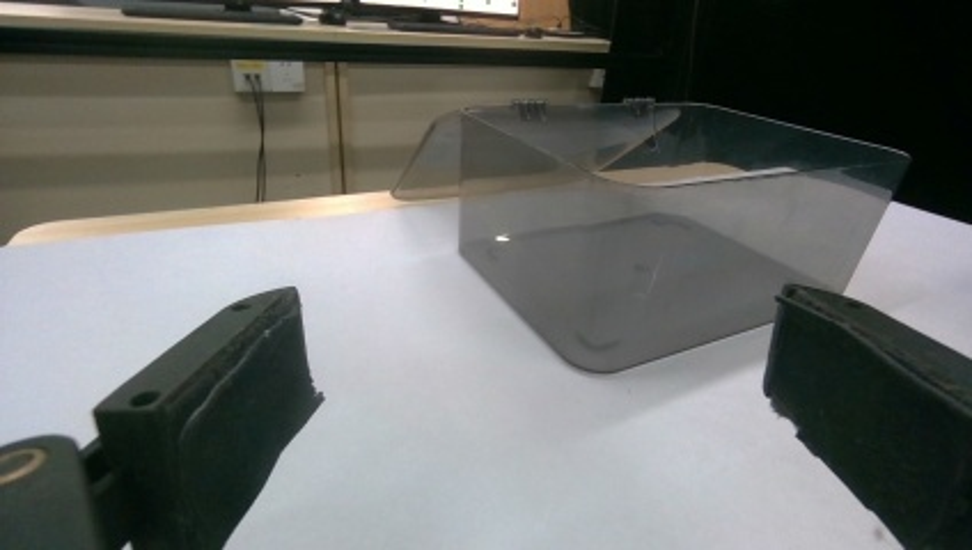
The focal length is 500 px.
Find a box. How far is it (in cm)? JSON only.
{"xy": [649, 211], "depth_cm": 20.6}
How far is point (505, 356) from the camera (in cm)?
25.4
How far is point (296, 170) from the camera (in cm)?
141.4
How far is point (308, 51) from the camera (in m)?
0.97
